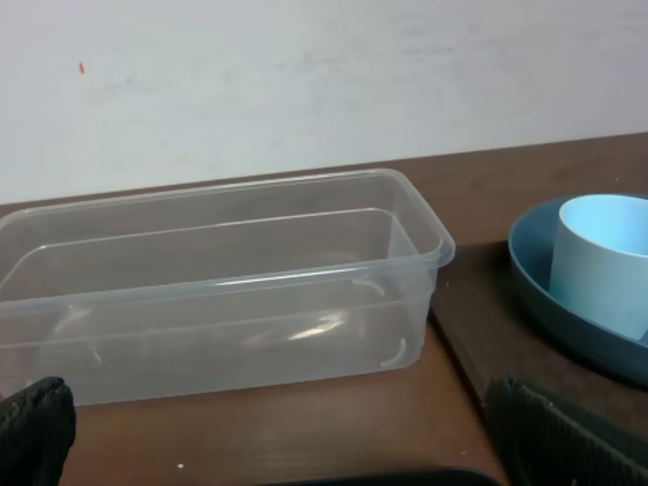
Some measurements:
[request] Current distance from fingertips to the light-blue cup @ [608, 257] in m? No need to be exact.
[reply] That's about 0.25 m.
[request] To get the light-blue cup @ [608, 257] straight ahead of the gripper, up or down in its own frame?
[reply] Shift down.
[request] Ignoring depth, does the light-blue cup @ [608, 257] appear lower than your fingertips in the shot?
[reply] No.
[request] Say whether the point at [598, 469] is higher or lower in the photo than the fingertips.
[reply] In the photo, the point at [598, 469] appears lower than the fingertips.
